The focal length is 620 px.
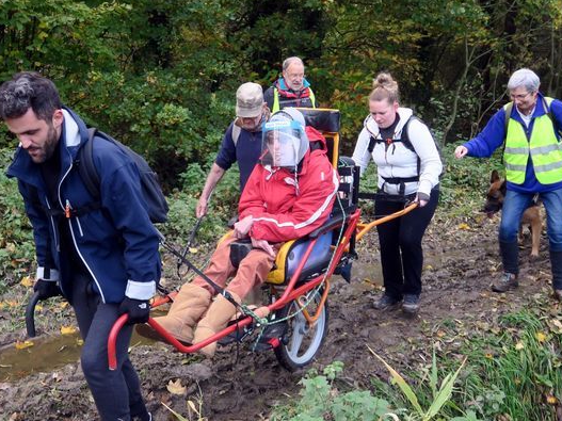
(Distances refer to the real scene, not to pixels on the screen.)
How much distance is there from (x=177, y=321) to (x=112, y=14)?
838cm

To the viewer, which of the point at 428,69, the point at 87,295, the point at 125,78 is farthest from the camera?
the point at 428,69

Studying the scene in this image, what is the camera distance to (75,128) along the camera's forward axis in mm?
3328

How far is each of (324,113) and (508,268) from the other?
276cm

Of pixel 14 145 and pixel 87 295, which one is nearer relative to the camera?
pixel 87 295

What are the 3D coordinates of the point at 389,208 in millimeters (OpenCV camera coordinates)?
(1041, -20, 5938)

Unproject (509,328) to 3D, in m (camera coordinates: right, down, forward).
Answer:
(2.13, 1.11, 5.78)

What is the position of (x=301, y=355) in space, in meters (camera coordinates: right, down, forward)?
(0.17, 1.23, 5.32)

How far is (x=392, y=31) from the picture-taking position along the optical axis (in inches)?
550

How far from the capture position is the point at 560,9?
1289cm

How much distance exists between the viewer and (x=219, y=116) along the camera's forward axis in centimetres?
1156

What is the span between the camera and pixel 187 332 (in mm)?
4075

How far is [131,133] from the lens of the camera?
1157 cm

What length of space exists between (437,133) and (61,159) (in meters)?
11.5

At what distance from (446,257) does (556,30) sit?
9.48 meters

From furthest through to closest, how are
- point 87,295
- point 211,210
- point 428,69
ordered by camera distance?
point 428,69
point 211,210
point 87,295

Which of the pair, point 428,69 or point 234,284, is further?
point 428,69

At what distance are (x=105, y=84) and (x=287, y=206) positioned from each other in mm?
7099

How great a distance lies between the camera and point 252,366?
209 inches

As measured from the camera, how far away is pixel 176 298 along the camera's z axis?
4.33 m

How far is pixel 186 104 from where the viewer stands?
38.0 ft

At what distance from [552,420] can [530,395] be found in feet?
1.05

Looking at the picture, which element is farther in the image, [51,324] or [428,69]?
[428,69]
